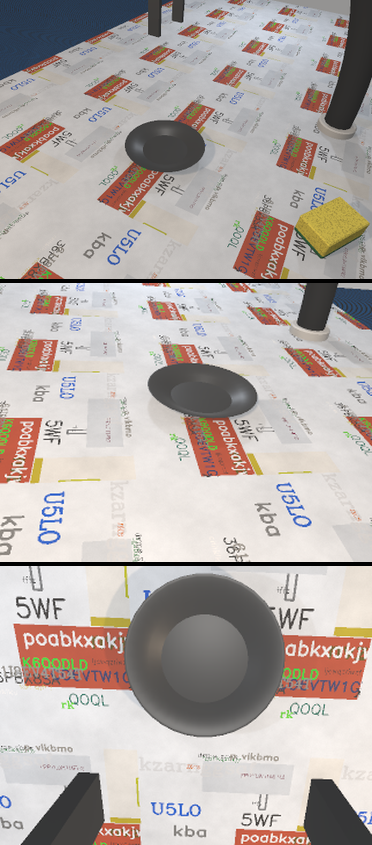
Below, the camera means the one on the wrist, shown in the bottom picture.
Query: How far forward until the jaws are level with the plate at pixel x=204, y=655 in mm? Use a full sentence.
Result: To be level with the plate at pixel x=204, y=655, the gripper must still advance 264 millimetres.
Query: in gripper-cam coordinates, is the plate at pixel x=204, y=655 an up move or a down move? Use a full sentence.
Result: As shown by the wrist cam, the gripper reaches the plate at pixel x=204, y=655 in aim by moving up.
